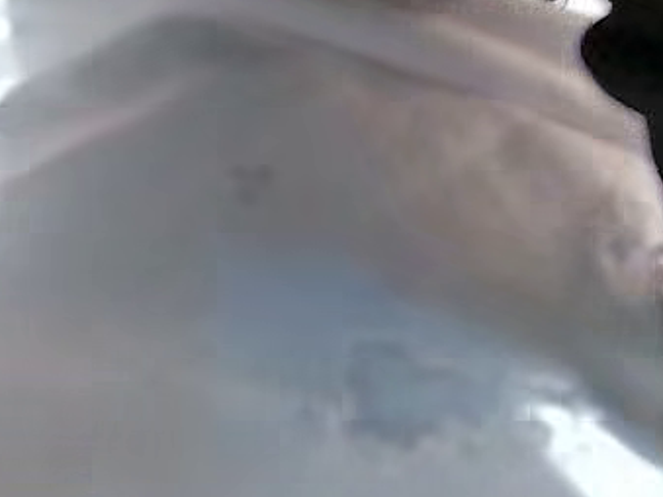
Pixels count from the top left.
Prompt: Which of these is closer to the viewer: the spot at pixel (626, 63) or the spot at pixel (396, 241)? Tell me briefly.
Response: Looks like the spot at pixel (626, 63).

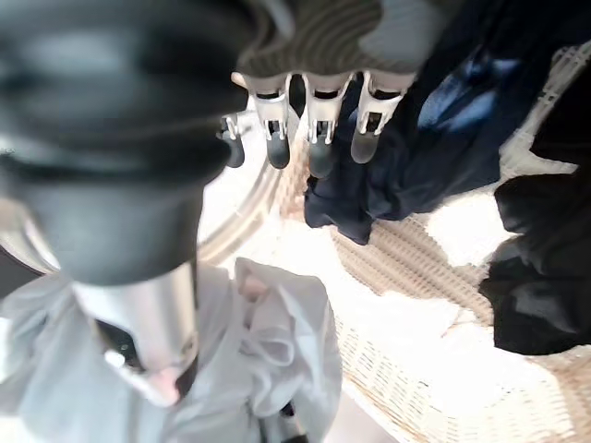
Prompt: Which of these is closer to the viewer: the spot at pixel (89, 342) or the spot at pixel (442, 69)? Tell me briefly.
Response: Looks like the spot at pixel (89, 342).

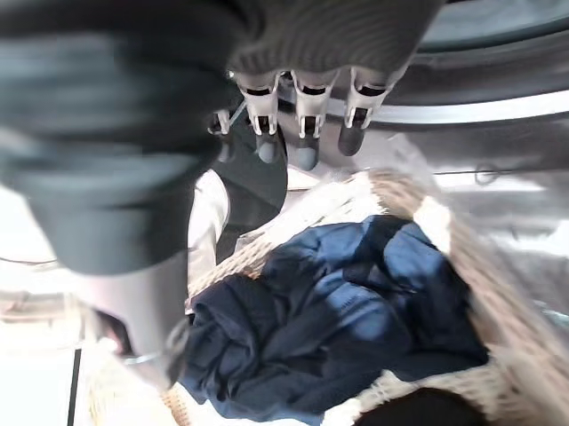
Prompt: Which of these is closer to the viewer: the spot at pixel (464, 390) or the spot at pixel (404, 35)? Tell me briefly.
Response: Looks like the spot at pixel (404, 35).

